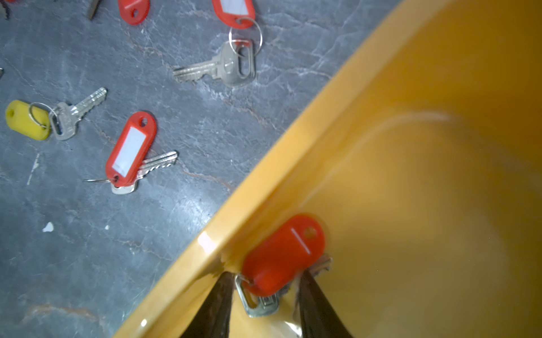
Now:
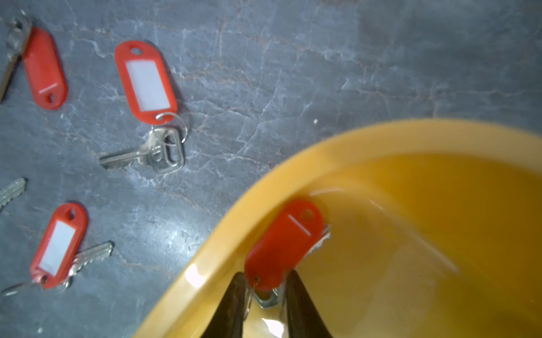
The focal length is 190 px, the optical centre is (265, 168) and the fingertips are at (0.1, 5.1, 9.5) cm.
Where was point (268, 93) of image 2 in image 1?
[352, 4]
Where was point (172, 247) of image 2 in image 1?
[234, 160]
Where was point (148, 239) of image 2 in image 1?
[211, 151]
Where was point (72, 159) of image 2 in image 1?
[148, 72]
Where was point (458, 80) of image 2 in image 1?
out of view
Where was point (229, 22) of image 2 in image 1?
out of view
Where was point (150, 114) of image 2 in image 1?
[231, 17]
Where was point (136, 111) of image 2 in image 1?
[219, 11]
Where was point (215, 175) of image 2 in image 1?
[285, 90]
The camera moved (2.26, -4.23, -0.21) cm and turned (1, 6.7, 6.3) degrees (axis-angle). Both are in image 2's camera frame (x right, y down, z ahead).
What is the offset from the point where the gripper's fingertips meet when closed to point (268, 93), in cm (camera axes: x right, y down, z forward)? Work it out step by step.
Same point in image 1: (352, 4)
Lens distortion: small
Without the rotation = (352, 4) rotated by (-1, -6.7, -6.3) degrees = (308, 9)
Disparity in y = 9 − 93 = -84 px
Pixels from centre = 9 − 168 = -159 px
Depth = (focal length × move down − pixels from centre × move ahead) / disparity = (190 × (-4.23) − (-159) × (-0.21)) / (-84) = (-803.7 − 33.39) / (-84) = -837.09 / (-84) = 10.0 cm
Right of the camera ≈ 0.2 cm
Down from the camera ≈ -3.7 cm
Offset = (right, down, depth) − fingertips = (0.2, -3.7, 10.0) − (0.1, 5.1, 9.5) = (0.1, -8.8, 0.5) cm
Between the fingers? no
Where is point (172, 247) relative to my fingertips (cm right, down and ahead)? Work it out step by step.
Same point in image 1: (234, 160)
Lens distortion: small
Without the rotation = (234, 160) rotated by (-1, -6.7, -6.3) degrees = (210, 168)
Disparity in y = 168 − 247 = -79 px
Pixels from centre = 168 − 168 = 0 px
Depth = (focal length × move down − pixels from centre × move ahead) / disparity = (190 × (-4.23) − 0 × (-0.21)) / (-79) = (-803.7 − 0) / (-79) = -803.7 / (-79) = 10.2 cm
Right of the camera ≈ -5.0 cm
Down from the camera ≈ 4.0 cm
Offset = (right, down, depth) − fingertips = (-5.0, 4.0, 10.2) − (0.1, 5.1, 9.5) = (-5.1, -1.1, 0.7) cm
Between the fingers? no
